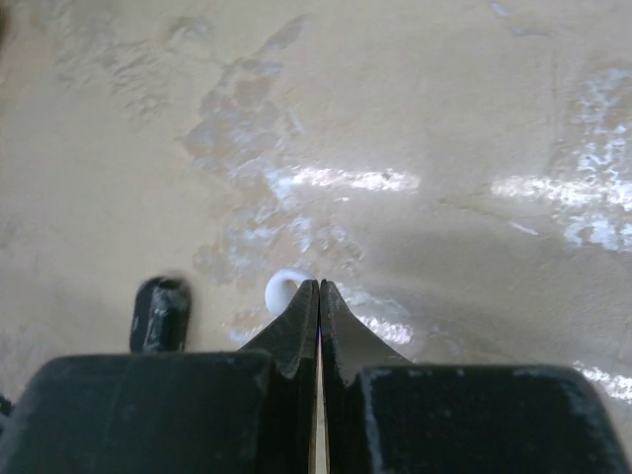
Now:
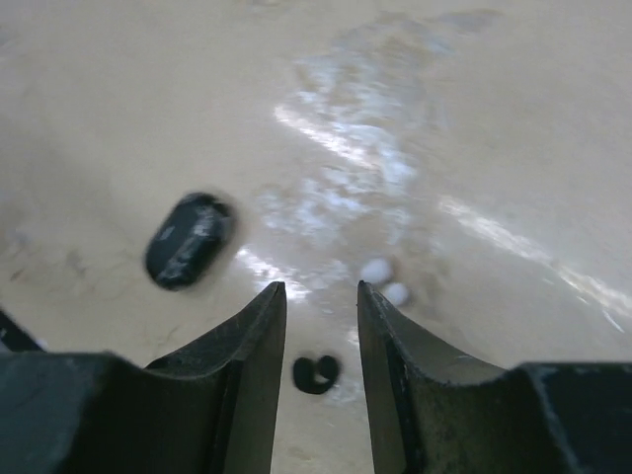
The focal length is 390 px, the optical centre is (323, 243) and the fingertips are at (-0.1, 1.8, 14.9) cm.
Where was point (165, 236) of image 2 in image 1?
[135, 326]
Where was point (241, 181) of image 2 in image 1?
[182, 254]
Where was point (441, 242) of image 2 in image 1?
[342, 229]
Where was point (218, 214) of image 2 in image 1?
[164, 290]
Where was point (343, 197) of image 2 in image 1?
[255, 230]
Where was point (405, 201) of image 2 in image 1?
[300, 208]
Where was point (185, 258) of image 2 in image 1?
[153, 338]
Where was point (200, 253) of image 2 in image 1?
[166, 328]
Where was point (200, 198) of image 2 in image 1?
[149, 283]
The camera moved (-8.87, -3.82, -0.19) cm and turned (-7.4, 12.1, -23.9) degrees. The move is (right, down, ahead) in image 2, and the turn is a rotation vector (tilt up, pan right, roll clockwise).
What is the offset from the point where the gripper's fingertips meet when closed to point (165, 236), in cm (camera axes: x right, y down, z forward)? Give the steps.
Match in image 1: (135, 326)
Lens distortion: small
Without the rotation = (135, 326) rotated by (7.4, -12.1, 23.9) degrees = (14, 171)
Disparity in x = 14 - 165 = -151 px
Pixels from centre = 14 - 323 = -309 px
Depth = (focal length × move right - pixels from centre × move ahead) / disparity = (390 × (-8.87) - (-309) × (-0.19)) / (-151) = (-3459.3 - 58.71) / (-151) = -3518.01 / (-151) = 23.3 cm
Right of the camera = (x - centre x) × depth / focal length = (165 - 323) × 23.3 / 390 = -9.4 cm
Down from the camera = (y - centre y) × depth / focal length = (236 - 243) × 23.3 / 390 = -0.4 cm
Offset = (right, down, depth) - fingertips = (-9.4, -0.4, 23.3) - (-0.1, 1.8, 14.9) = (-9.3, -2.2, 8.4) cm
Between the fingers? no
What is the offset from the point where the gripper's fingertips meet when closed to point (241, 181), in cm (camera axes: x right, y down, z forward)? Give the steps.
Match in image 1: (182, 254)
Lens distortion: small
Without the rotation = (182, 254) rotated by (7.4, -12.1, 23.9) degrees = (99, 119)
Disparity in x = 99 - 241 = -142 px
Pixels from centre = 99 - 323 = -224 px
Depth = (focal length × move right - pixels from centre × move ahead) / disparity = (390 × (-8.87) - (-224) × (-0.19)) / (-142) = (-3459.3 - 42.56) / (-142) = -3501.86 / (-142) = 24.7 cm
Right of the camera = (x - centre x) × depth / focal length = (241 - 323) × 24.7 / 390 = -5.2 cm
Down from the camera = (y - centre y) × depth / focal length = (181 - 243) × 24.7 / 390 = -3.9 cm
Offset = (right, down, depth) - fingertips = (-5.2, -3.9, 24.7) - (-0.1, 1.8, 14.9) = (-5.1, -5.7, 9.8) cm
Between the fingers? no
